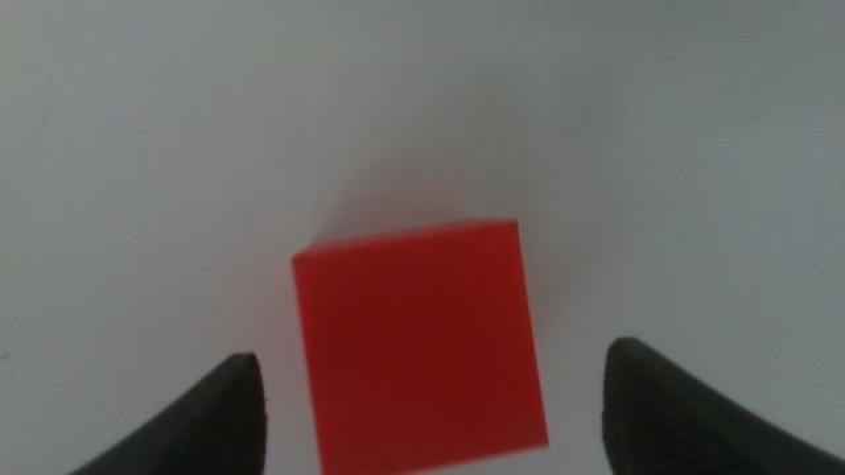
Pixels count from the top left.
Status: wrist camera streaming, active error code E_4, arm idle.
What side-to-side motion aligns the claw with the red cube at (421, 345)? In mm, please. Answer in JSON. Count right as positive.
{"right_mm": -5}
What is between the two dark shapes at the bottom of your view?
A red cube
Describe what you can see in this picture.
A plain red cube sits on a pale grey surface, with two dark, blurry gripper fingertips reaching in from the bottom corners.
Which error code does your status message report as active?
The active error code is E_4.
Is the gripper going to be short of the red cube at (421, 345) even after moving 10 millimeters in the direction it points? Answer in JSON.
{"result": true}
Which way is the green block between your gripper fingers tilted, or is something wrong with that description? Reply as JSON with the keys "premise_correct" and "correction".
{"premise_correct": false, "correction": "The block between the fingers is red, not green."}
